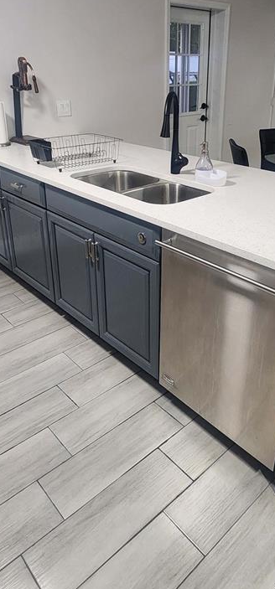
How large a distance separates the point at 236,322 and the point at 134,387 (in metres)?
0.83

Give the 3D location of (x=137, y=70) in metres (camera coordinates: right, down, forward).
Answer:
(0.00, -2.00, 3.64)

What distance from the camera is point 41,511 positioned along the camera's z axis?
164cm

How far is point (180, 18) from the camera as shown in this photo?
12.9 ft

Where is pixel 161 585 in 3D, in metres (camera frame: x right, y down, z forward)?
(0.08, 0.86, 1.42)

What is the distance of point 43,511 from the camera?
164 centimetres

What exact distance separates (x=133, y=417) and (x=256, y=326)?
2.71 ft

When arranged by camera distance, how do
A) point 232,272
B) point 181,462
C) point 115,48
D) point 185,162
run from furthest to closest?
point 115,48
point 185,162
point 181,462
point 232,272

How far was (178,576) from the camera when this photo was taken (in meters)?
1.43

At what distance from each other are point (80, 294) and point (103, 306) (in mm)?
204

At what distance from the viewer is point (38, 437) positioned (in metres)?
1.91

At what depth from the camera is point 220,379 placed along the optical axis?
5.38 feet

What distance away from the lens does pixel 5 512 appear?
1.64 m

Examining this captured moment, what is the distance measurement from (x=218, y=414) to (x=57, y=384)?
2.71 ft

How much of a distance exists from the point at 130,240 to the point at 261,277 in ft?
2.20

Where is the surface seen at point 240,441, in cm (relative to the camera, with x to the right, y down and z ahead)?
(38, 53, 166)

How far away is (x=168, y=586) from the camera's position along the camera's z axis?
142 centimetres

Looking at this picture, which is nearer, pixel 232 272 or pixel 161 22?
pixel 232 272

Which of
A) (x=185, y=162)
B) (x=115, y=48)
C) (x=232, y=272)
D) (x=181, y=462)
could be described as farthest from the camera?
(x=115, y=48)

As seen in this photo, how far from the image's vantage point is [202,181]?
1979mm

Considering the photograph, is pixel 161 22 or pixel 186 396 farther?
pixel 161 22

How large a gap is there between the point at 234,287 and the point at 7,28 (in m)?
2.59

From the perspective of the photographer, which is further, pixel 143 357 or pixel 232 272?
pixel 143 357
